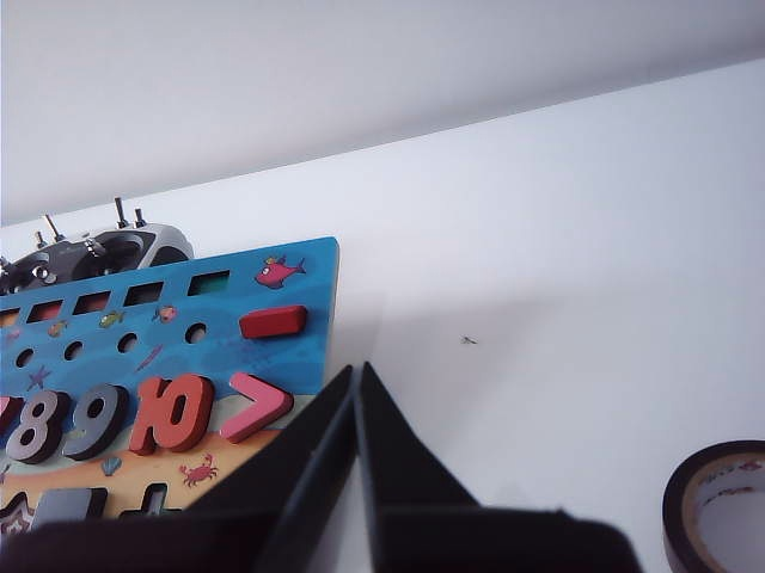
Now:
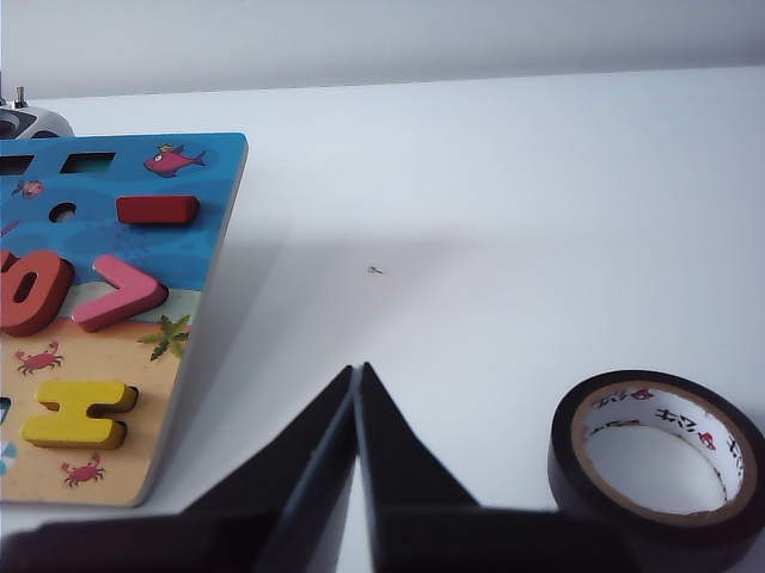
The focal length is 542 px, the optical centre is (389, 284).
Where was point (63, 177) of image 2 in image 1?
[191, 299]
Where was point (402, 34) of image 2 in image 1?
[459, 78]
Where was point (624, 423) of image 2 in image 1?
[737, 490]
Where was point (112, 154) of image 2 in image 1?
[227, 272]
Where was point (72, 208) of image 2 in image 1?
[202, 327]
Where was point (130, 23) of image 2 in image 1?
[213, 115]
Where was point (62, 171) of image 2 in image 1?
[189, 293]
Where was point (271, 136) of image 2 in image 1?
[352, 204]
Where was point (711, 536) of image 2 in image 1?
out of view
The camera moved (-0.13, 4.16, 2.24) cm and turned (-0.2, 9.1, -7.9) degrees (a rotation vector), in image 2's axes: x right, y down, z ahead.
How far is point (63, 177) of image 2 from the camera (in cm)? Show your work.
Match in image 1: (191, 299)
Lens distortion: small
Corrected for the turn = (191, 299) rotated by (0.2, -9.1, 7.9) degrees = (87, 263)
Disparity in y = 263 - 177 = 86 px
Pixels from centre = 263 - 284 = -21 px
Depth = (focal length * move down - pixels from centre * move ahead) / disparity = (542 * 4.16 - (-21) * 2.24) / 86 = (2254.72 - (-47.04)) / 86 = 2301.76 / 86 = 26.8 cm
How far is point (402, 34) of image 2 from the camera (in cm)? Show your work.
Match in image 1: (459, 78)
Lens distortion: small
Corrected for the turn = (459, 78) rotated by (0.2, -9.1, 7.9) degrees = (400, 84)
Disparity in y = 84 - 34 = 50 px
Pixels from centre = 84 - 284 = -200 px
Depth = (focal length * move down - pixels from centre * move ahead) / disparity = (542 * 4.16 - (-200) * 2.24) / 50 = (2254.72 - (-448)) / 50 = 2702.72 / 50 = 54.1 cm
